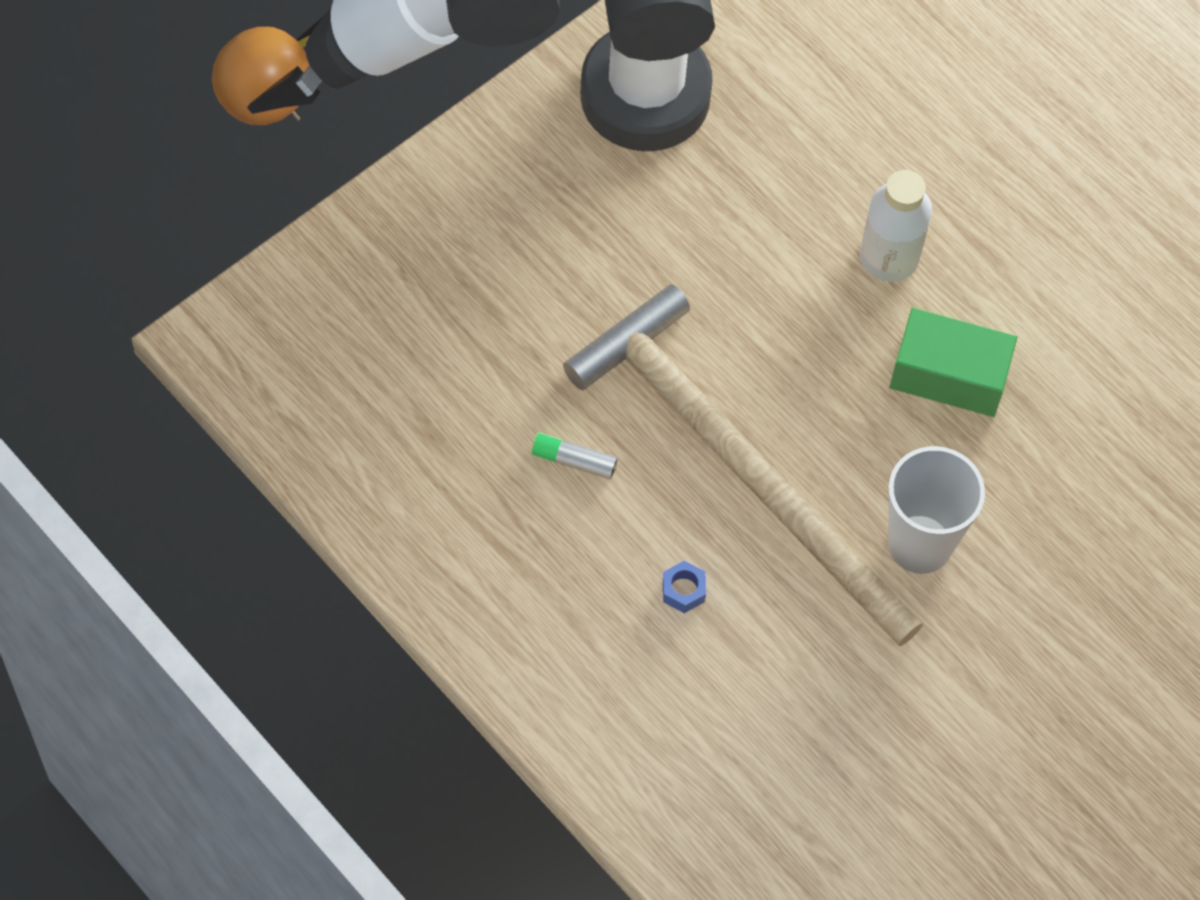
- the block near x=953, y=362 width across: 9cm
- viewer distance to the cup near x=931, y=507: 236cm
